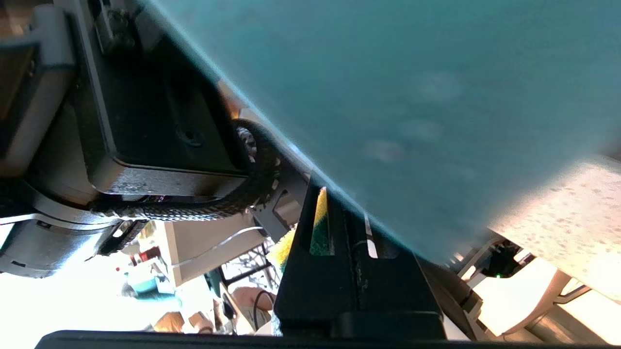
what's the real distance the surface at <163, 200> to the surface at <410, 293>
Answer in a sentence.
Measured point to point, the surface at <163, 200> and the surface at <410, 293> are 0.095 m apart.
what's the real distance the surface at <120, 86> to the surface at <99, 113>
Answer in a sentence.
Measured point to point, the surface at <120, 86> and the surface at <99, 113> are 0.014 m apart.
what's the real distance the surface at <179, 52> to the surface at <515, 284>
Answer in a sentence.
Measured point to point, the surface at <179, 52> and the surface at <515, 284> are 1.155 m apart.
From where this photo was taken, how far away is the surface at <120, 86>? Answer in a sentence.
From where the picture was taken, the surface at <120, 86> is about 0.095 m away.
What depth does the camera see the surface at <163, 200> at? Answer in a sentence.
Measured from the camera, the surface at <163, 200> is 0.120 m away.
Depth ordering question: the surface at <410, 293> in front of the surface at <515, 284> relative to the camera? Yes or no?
yes
